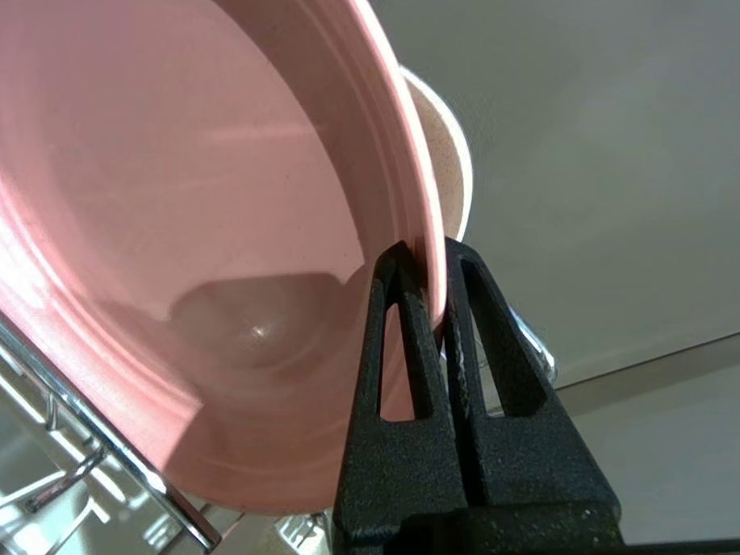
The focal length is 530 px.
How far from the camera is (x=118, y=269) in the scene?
0.654 feet

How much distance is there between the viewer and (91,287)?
20.0 cm

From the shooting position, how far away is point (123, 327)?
0.651 ft

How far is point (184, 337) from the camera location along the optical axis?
0.197m

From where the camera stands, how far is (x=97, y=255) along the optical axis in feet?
0.654
